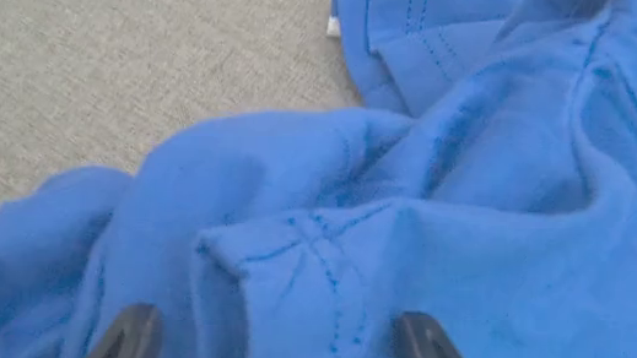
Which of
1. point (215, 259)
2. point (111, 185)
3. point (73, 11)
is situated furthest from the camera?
point (73, 11)

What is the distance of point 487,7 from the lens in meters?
0.199

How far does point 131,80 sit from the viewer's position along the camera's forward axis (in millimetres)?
201

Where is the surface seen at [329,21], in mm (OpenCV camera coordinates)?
(3, -55, 225)

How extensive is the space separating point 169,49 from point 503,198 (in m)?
0.133

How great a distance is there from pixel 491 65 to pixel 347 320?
0.065 m

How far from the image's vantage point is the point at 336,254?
0.098 meters

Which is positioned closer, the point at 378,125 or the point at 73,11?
the point at 378,125

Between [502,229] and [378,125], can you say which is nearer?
[502,229]

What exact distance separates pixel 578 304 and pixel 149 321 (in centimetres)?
8.0

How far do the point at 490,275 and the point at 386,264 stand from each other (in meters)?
0.021

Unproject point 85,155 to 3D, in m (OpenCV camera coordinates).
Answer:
(-0.072, -0.008, 0.184)

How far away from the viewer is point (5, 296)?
10.6 cm

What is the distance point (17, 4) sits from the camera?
0.701ft

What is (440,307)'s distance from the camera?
0.365 feet

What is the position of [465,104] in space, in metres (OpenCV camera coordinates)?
(0.030, -0.015, 0.131)

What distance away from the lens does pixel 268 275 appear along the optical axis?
0.092 m

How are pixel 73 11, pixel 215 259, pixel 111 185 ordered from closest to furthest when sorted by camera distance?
pixel 215 259
pixel 111 185
pixel 73 11

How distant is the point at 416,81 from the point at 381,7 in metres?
0.033

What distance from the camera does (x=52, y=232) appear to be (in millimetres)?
109

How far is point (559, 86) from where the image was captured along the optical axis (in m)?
0.126

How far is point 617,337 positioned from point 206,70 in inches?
5.76

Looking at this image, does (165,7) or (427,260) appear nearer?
(427,260)
